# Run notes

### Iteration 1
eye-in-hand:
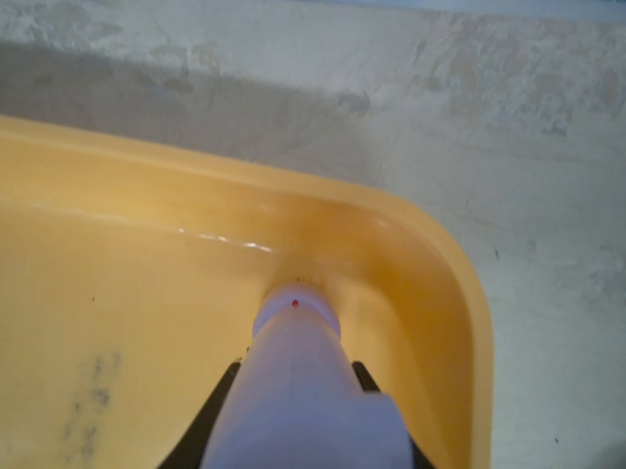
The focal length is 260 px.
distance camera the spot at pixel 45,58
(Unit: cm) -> The spot at pixel 45,58 lies at roughly 16.6cm from the camera.
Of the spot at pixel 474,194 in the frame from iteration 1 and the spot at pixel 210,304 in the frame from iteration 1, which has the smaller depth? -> Of the two, the spot at pixel 474,194 in the frame from iteration 1 and the spot at pixel 210,304 in the frame from iteration 1, the one nearest the camera is the spot at pixel 210,304 in the frame from iteration 1.

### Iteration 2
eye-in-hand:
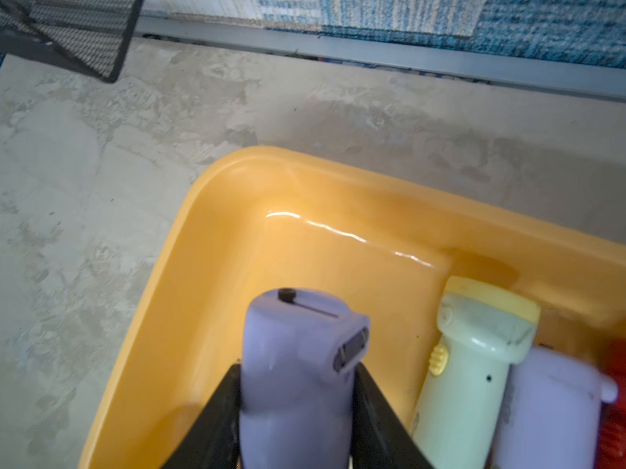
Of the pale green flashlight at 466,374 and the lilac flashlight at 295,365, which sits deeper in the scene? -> Between the lilac flashlight at 295,365 and the pale green flashlight at 466,374, the one that lies farther from the camera is the pale green flashlight.
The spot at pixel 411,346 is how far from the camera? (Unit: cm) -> The z-distance from the camera to the spot at pixel 411,346 is 18.8cm.
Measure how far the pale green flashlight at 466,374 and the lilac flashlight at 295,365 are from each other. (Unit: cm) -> Taking depth into account, the pale green flashlight at 466,374 and the lilac flashlight at 295,365 are 12.3cm apart.

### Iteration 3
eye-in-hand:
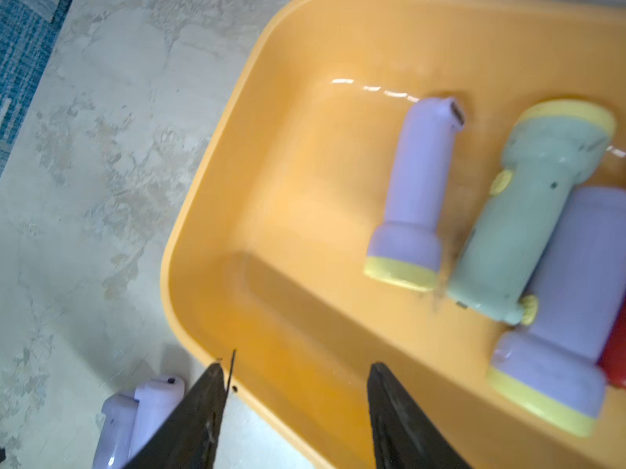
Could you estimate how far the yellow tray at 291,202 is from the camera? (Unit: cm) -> The camera sees the yellow tray at 291,202 at a depth of 24.1cm.
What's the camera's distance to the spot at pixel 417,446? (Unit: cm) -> The spot at pixel 417,446 has a depth from the camera of 6.3cm.
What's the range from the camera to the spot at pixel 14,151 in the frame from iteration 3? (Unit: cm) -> The z-distance from the camera to the spot at pixel 14,151 in the frame from iteration 3 is 38.8cm.

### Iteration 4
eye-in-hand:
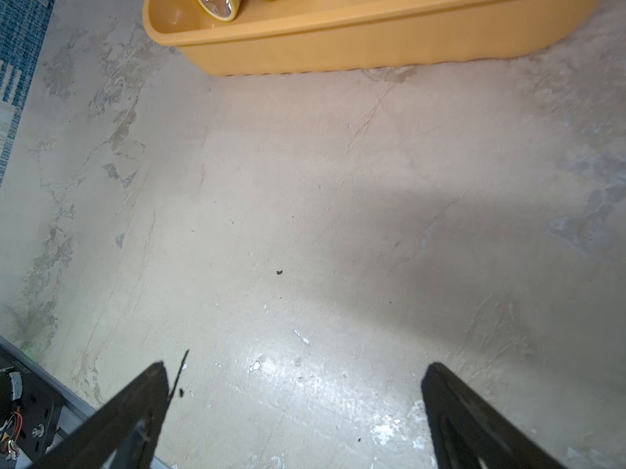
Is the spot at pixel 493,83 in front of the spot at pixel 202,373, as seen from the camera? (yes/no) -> Yes
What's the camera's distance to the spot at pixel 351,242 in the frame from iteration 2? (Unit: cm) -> The camera is separated from the spot at pixel 351,242 in the frame from iteration 2 by 20.5cm.
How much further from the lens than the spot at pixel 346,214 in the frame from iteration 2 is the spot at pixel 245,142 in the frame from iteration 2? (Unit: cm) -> Compared with the spot at pixel 346,214 in the frame from iteration 2, the spot at pixel 245,142 in the frame from iteration 2 is farther from the lens by 5.5cm.
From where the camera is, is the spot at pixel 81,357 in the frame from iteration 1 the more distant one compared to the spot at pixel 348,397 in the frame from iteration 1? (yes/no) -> Yes
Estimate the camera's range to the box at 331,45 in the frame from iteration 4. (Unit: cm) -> The camera sees the box at 331,45 in the frame from iteration 4 at a depth of 20.0cm.
